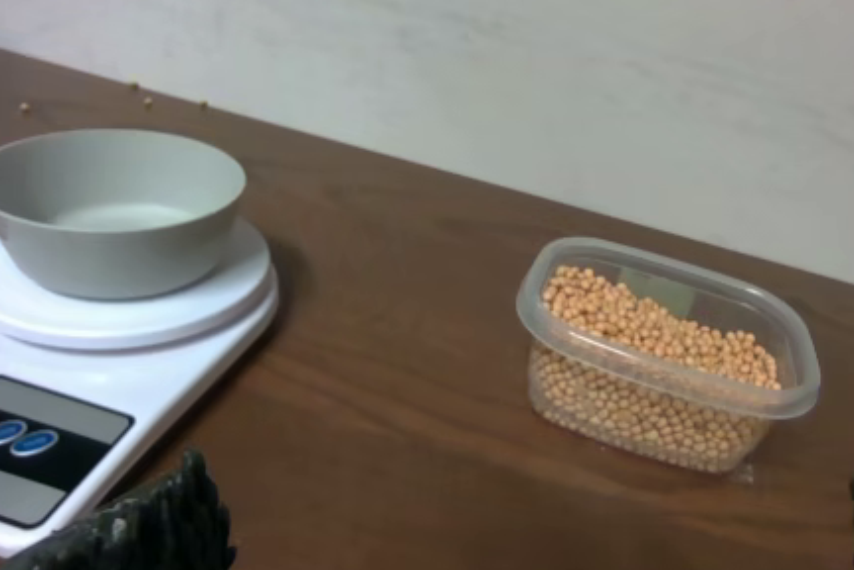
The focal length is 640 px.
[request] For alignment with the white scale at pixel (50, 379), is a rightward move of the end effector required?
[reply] No
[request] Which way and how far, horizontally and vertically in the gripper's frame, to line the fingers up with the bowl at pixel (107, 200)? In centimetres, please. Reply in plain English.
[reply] The sideways and vertical offset from the gripper's axis to the bowl at pixel (107, 200) is 24.1 centimetres left and 3.7 centimetres down.
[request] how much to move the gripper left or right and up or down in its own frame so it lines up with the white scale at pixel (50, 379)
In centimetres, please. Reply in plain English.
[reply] The in-plane displacement from the gripper axis to the white scale at pixel (50, 379) amounts to 21.1 centimetres left and 8.4 centimetres down.
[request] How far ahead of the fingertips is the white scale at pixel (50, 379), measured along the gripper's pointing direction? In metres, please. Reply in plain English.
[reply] The forward offset of the white scale at pixel (50, 379) from the gripper's fingertips along the gripper's axis is 0.164 metres.
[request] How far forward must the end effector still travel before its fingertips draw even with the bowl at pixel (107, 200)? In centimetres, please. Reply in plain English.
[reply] Along the tool axis, the bowl at pixel (107, 200) sits beyond the tool tip by 27.7 centimetres.
